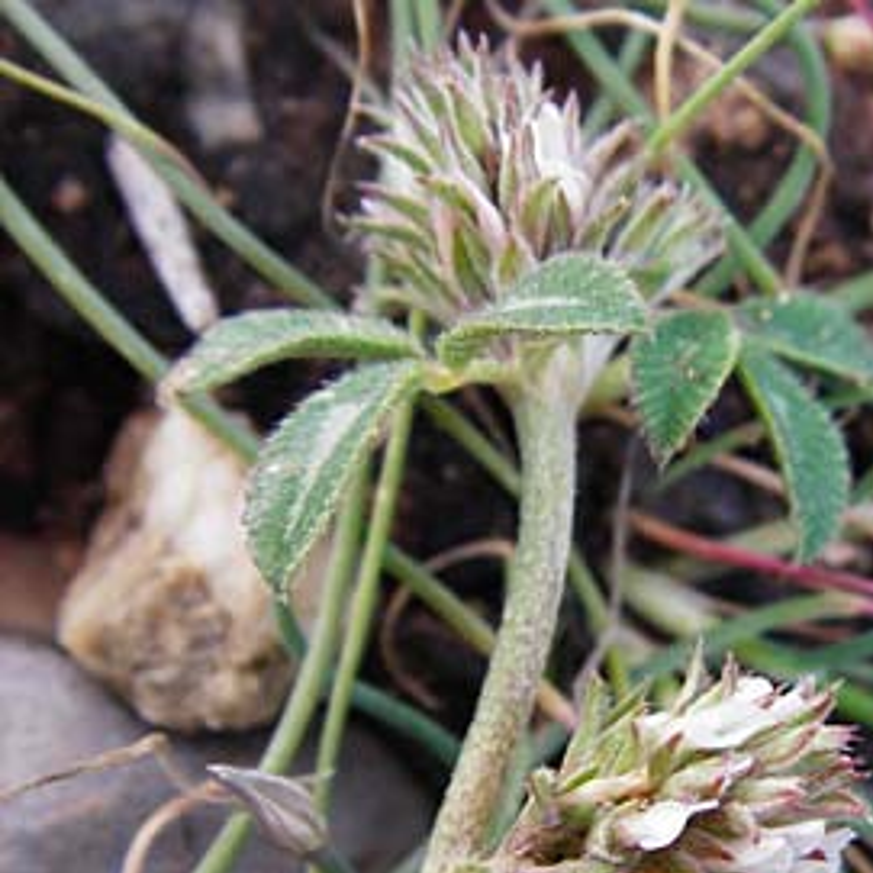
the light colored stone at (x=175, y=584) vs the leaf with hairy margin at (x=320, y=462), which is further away light colored stone
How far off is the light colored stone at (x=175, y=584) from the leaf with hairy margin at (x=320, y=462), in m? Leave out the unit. 0.029
